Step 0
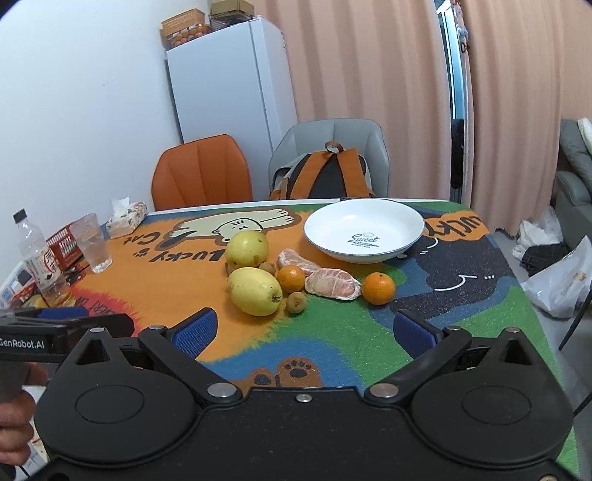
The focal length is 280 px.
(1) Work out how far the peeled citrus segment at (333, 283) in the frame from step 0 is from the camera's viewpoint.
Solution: 0.365 m.
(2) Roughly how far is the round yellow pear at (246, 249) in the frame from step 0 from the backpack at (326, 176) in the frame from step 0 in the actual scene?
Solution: 0.556 m.
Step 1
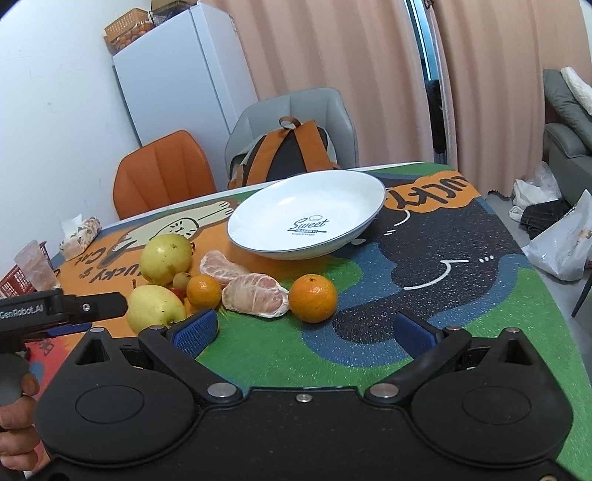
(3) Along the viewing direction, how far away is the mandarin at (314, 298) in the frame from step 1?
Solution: 0.220 m.
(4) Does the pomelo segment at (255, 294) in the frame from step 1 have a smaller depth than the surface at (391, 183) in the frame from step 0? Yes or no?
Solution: Yes.
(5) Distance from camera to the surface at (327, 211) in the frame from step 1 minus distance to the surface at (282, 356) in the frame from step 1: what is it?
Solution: 0.169 m.
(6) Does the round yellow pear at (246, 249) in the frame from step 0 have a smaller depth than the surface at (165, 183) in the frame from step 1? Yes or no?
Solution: Yes.
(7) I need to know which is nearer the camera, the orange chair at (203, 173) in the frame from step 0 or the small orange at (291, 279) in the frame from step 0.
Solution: The small orange.
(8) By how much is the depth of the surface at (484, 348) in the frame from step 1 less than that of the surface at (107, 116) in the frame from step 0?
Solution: 0.745 m.
